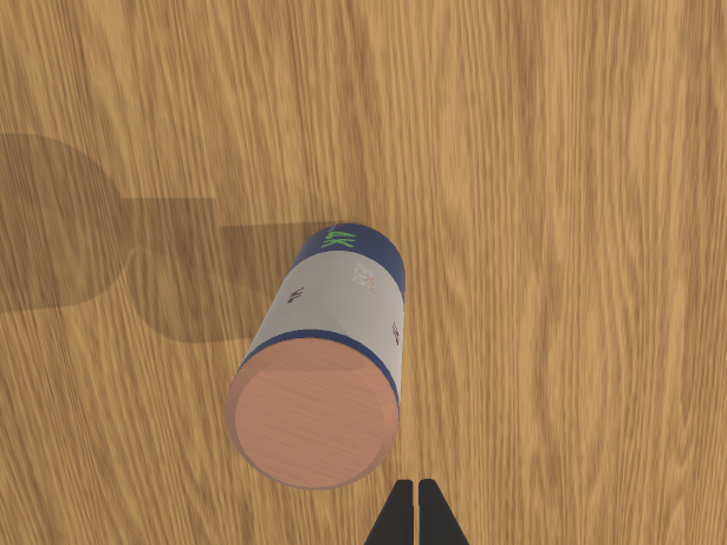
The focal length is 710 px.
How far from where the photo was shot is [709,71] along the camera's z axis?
0.297 metres

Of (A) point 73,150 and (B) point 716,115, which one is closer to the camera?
(B) point 716,115

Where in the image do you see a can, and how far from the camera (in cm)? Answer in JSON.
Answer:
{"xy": [325, 364], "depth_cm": 20.8}

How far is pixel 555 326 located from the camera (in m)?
0.343

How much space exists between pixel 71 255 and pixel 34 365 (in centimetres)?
6.4

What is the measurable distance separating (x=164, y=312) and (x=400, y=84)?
15.8 cm

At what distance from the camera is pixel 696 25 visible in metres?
0.292

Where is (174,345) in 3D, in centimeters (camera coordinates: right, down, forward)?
(-9.3, 3.6, 36.1)

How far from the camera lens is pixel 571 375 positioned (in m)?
0.351

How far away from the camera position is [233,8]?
305 mm

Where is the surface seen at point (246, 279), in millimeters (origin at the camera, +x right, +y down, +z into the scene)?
(-56, 3, 346)

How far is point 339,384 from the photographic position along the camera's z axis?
0.210 metres

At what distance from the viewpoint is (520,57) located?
30.2 cm

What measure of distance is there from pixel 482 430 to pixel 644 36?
0.205 metres

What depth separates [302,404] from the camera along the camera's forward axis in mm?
213

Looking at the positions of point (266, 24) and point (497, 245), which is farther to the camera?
point (497, 245)

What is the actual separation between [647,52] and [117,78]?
23.0 centimetres
